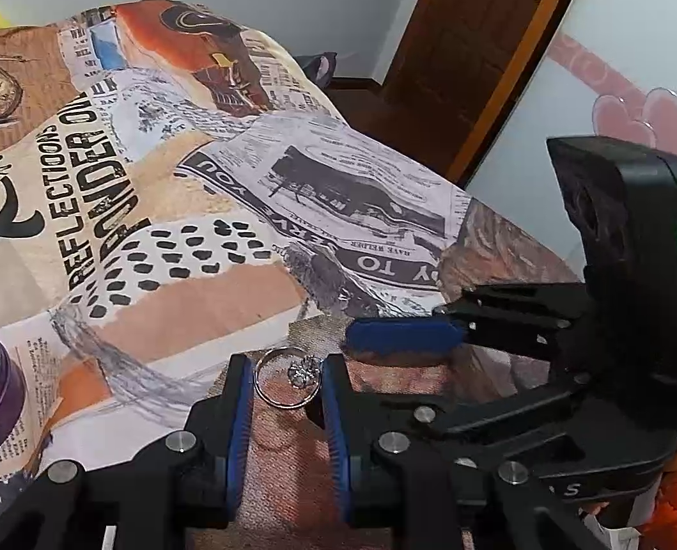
The picture puts point [178, 312] at a depth of 19.2 centimeters.
Between point [512, 180] and point [224, 352], the lens is nearest to point [224, 352].
The distance from the camera to point [432, 15] is 171.6 centimeters.
The camera is separated from point [270, 51] by 64.1 centimeters.
Relative to the camera, point [404, 325] sits at a depth of 18.7 centimeters.
The segment joining point [432, 15] and point [178, 312] has a length of 215.1 centimeters.
Point [350, 162] appears at a camera distance of 39.3 centimeters.
